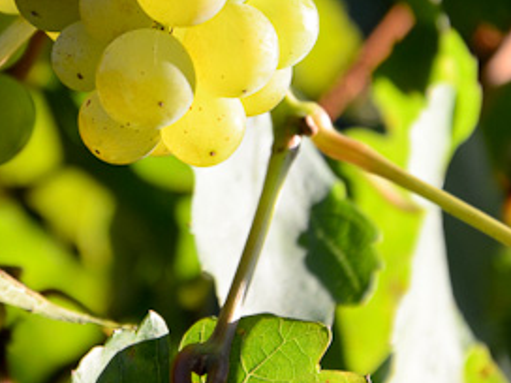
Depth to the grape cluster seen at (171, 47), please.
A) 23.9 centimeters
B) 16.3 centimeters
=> A
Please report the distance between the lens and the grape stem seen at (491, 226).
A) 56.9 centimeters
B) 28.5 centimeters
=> B
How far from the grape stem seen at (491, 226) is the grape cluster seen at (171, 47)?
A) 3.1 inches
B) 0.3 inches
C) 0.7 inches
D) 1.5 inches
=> A
